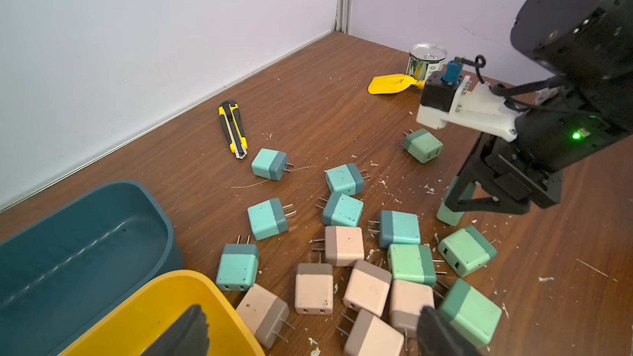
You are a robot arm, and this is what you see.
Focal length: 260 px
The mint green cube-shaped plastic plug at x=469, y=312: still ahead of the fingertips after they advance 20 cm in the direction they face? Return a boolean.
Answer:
false
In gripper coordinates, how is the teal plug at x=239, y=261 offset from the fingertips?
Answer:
Measured from the fingertips in the end effector's frame, the teal plug at x=239, y=261 lies 7.9 cm to the left, 14.0 cm down and 15.6 cm forward.
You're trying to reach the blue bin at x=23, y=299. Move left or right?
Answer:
Hmm, left.
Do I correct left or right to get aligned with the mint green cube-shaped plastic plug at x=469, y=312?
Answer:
It's right for the mint green cube-shaped plastic plug at x=469, y=312.
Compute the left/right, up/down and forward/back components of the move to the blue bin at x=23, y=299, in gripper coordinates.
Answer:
Using the gripper's own axes, the move from the fingertips to the blue bin at x=23, y=299 is 33.7 cm to the left, 18.3 cm down and 14.2 cm forward.
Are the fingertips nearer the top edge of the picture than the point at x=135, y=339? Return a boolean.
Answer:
True.
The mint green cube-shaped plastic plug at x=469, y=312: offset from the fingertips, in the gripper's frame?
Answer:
The TCP reaches the mint green cube-shaped plastic plug at x=469, y=312 after a tool-frame translation of 16.0 cm to the right, 14.9 cm down and 10.3 cm forward.
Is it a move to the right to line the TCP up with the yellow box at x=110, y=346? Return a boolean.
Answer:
false
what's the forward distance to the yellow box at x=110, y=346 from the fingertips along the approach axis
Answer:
7.9 cm or so.
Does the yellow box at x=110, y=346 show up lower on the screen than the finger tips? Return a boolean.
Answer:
True.
